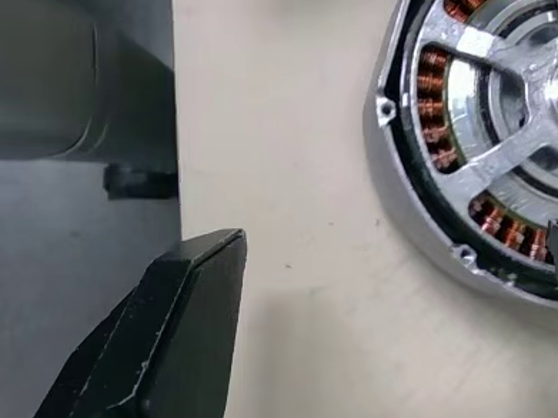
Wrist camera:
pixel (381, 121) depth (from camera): 119 mm
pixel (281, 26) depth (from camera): 142 mm
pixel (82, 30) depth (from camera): 286 mm
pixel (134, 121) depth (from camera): 339 mm
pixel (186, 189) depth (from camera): 138 mm
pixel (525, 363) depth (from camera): 133 mm
